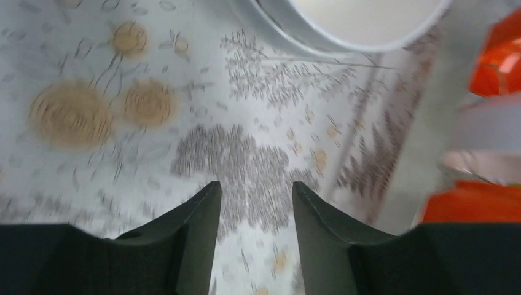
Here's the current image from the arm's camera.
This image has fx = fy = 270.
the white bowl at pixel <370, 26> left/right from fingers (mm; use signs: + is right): +51
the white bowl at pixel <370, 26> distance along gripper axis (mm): 37
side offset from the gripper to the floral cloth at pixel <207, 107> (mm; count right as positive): -35
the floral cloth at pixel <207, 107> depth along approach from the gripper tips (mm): 57
